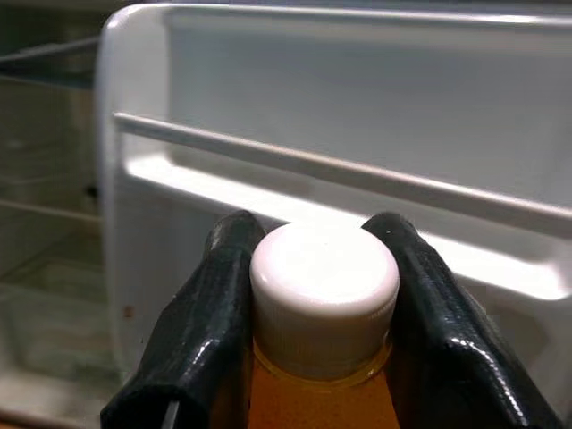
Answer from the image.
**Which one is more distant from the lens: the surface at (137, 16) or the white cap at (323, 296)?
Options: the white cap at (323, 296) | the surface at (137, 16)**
the surface at (137, 16)

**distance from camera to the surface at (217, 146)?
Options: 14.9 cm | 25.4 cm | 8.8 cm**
25.4 cm

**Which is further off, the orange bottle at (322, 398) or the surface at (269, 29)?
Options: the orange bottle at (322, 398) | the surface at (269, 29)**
the surface at (269, 29)

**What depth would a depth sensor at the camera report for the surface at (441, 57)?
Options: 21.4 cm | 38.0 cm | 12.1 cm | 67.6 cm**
21.4 cm

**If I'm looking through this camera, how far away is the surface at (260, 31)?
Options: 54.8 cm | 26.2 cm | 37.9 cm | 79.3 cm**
26.2 cm

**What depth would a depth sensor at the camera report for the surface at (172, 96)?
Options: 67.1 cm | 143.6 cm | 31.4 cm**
31.4 cm

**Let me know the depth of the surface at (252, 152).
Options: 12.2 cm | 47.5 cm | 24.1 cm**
24.1 cm

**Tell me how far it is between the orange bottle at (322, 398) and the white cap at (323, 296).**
2.4 cm

